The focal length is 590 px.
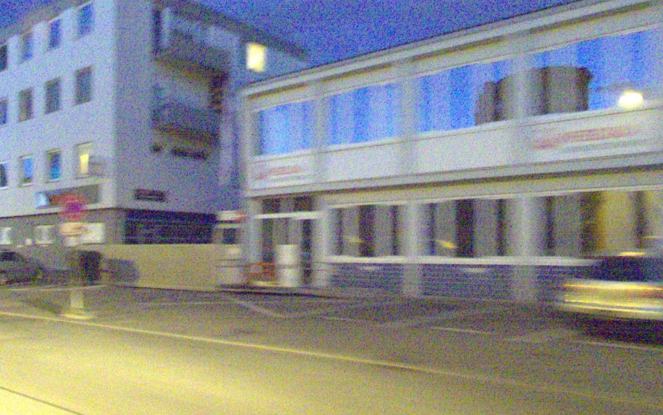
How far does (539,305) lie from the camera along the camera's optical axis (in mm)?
14180

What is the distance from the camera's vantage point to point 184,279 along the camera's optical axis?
21.6 meters

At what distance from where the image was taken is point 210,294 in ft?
59.2

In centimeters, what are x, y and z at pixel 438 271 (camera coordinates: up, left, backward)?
(-167, -281, -1618)

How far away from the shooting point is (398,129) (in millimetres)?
17265

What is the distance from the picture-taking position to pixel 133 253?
23521 millimetres

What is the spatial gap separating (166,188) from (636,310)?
2121 cm

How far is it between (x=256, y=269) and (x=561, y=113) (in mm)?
10346

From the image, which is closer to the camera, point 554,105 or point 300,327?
point 300,327

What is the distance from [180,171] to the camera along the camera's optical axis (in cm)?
2752

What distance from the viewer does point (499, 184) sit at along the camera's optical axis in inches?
607

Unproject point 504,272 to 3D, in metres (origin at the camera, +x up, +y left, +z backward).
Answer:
(-1.58, -4.23, -15.18)

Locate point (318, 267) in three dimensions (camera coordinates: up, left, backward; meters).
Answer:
(-1.80, 0.42, -18.40)

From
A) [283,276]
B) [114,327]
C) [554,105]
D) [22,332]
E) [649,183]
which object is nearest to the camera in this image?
[22,332]

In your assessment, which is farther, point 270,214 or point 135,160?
point 135,160

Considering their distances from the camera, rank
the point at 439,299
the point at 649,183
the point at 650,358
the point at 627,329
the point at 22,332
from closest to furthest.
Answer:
the point at 650,358, the point at 627,329, the point at 22,332, the point at 649,183, the point at 439,299

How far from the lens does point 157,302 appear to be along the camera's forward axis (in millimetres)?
15948

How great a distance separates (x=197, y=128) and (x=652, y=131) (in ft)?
61.6

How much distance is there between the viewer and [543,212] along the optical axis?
15240mm

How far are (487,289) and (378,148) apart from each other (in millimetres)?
4781

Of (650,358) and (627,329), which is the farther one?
(627,329)

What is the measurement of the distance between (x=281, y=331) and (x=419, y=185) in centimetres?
708

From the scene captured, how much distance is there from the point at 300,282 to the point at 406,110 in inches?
214
